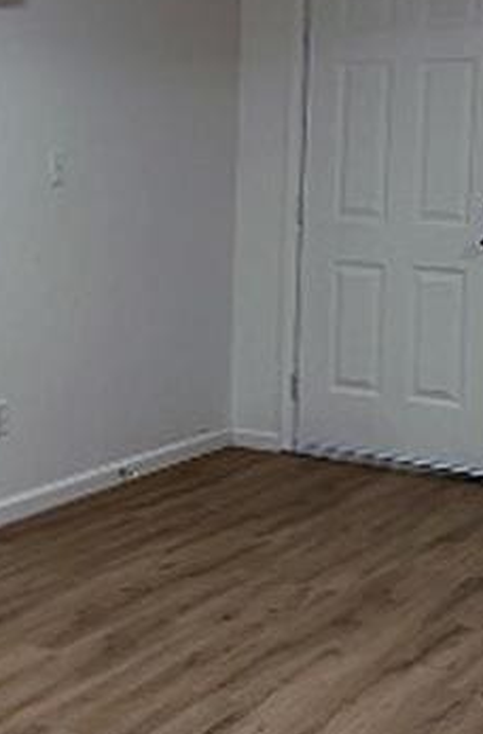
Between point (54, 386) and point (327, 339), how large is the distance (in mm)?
1334

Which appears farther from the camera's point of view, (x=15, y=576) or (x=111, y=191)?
(x=111, y=191)

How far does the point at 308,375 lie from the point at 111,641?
7.47 feet

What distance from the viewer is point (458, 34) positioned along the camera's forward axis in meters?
5.10

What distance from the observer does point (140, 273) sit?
514 centimetres

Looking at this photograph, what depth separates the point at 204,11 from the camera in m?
5.34

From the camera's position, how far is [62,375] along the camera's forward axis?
4.78 meters

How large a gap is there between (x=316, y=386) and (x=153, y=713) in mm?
2655

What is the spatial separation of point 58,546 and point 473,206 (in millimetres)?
2052

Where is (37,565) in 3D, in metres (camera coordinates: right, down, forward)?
(-0.62, 0.61, 4.16)

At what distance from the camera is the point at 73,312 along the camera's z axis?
15.7 ft

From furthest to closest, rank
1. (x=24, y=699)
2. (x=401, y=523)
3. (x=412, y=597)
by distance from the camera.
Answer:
(x=401, y=523) → (x=412, y=597) → (x=24, y=699)

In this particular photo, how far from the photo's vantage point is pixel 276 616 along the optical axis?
3.78m

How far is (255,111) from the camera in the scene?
5.61m

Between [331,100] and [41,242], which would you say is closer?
[41,242]

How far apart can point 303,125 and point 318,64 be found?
10.0 inches

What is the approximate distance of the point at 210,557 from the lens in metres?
4.29

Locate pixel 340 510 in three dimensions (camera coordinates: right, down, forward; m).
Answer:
(0.35, 0.51, 4.83)

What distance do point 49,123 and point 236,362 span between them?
1613mm

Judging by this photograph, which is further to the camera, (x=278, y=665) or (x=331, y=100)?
(x=331, y=100)

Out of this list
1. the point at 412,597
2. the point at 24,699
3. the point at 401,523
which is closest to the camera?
the point at 24,699

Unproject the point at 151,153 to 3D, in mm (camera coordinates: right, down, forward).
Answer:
(-341, -811, 5105)

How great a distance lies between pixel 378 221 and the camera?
540cm
